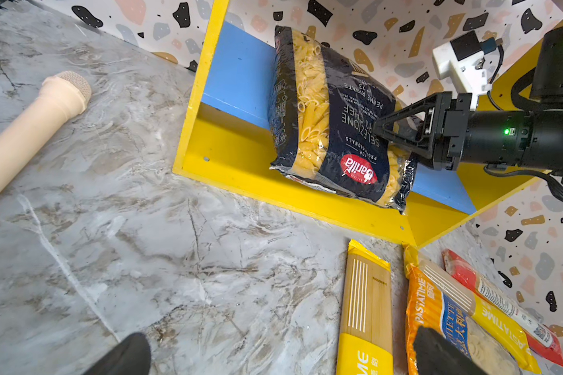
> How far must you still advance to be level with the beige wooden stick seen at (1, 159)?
8.2 inches along the approach axis.
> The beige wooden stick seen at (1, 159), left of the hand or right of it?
The beige wooden stick seen at (1, 159)? left.
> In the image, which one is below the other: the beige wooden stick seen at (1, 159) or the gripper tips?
In the image, the gripper tips are below the beige wooden stick seen at (1, 159).
